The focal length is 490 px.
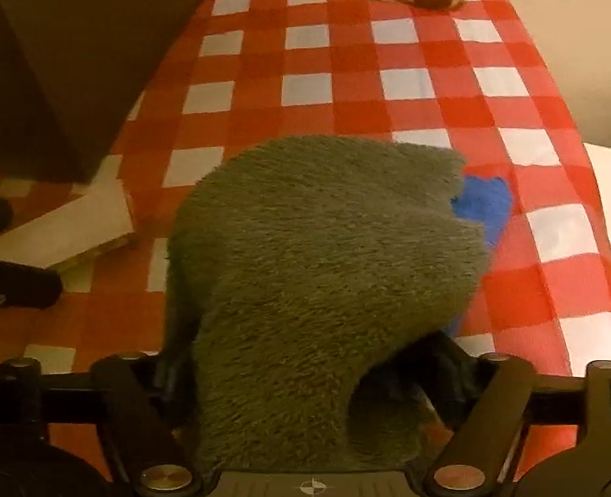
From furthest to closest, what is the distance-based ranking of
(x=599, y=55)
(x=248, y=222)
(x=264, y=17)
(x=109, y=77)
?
(x=599, y=55) → (x=264, y=17) → (x=109, y=77) → (x=248, y=222)

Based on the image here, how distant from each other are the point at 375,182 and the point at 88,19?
17.1 centimetres

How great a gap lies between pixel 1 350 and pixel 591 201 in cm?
27.5

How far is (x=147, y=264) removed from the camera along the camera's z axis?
211 millimetres

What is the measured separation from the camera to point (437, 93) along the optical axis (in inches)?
9.95

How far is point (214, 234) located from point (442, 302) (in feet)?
0.19

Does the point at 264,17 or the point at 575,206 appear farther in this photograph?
the point at 264,17

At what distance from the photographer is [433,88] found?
256 millimetres

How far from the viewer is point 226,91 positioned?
0.886 ft

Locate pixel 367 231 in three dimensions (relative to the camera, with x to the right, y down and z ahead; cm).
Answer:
(1.5, -0.4, 12.2)

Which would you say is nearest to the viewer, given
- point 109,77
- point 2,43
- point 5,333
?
point 2,43

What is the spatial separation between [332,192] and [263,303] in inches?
1.59

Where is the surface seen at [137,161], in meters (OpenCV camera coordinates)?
(-0.086, -0.044, 0.244)

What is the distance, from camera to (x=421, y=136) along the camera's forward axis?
9.26 inches

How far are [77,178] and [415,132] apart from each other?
0.566 ft

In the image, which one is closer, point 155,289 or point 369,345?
point 369,345

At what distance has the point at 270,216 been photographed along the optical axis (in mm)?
127

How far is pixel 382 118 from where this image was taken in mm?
246

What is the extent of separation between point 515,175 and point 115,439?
8.03 inches

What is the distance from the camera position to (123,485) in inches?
2.32

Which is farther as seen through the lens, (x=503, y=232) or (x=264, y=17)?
(x=264, y=17)

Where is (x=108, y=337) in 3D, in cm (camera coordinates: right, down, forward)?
(-8.1, 3.7, 19.2)

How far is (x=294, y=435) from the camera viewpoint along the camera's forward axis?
9.5 cm
